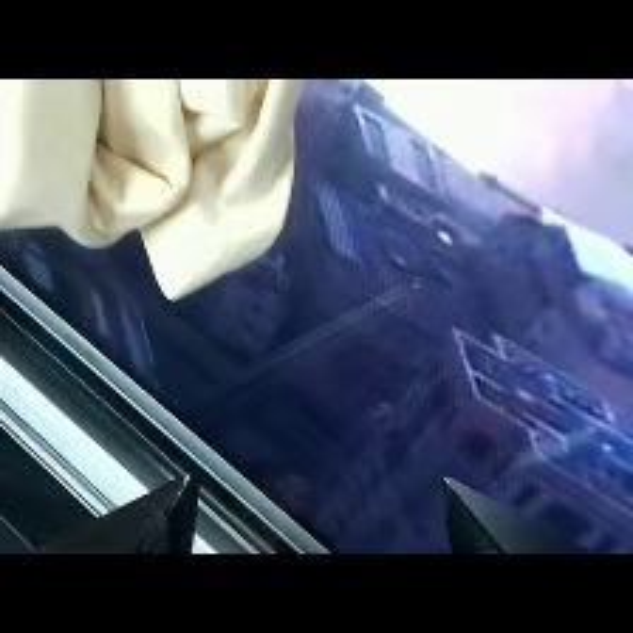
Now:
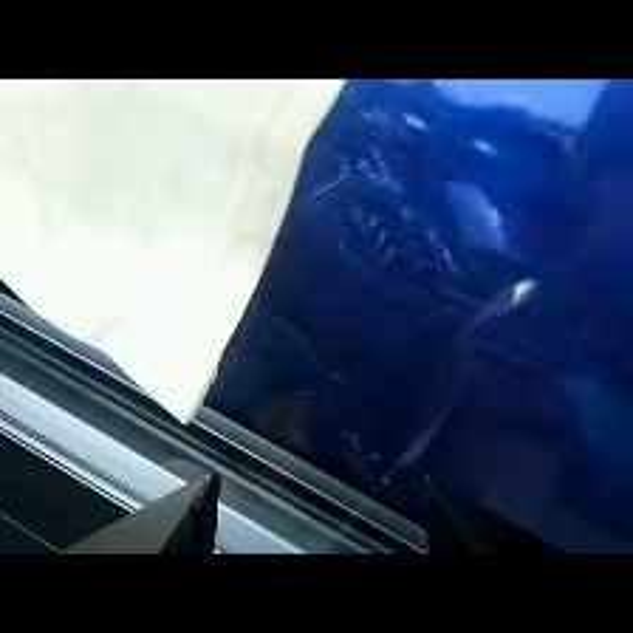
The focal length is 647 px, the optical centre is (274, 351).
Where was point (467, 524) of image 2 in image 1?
on the gripper
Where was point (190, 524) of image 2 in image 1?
on the gripper
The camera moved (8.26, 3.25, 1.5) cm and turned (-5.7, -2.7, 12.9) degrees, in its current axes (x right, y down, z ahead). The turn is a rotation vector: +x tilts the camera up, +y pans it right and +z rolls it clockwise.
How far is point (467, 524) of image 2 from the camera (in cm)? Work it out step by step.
Match in image 1: it moves with the camera, so can't triangulate
Depth by eye ≈ 15.5 cm
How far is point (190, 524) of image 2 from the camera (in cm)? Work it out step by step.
Match in image 1: it moves with the camera, so can't triangulate
Depth by eye ≈ 16.7 cm
